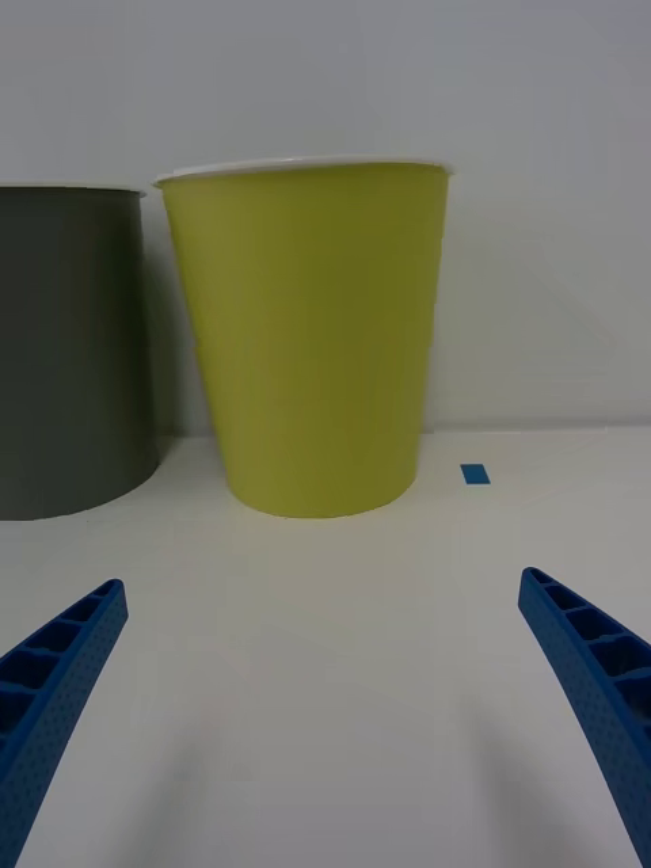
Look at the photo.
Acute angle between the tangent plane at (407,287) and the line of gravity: 5 degrees
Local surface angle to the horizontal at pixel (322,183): 80 degrees
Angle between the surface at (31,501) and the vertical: 3 degrees
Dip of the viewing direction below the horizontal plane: 21 degrees
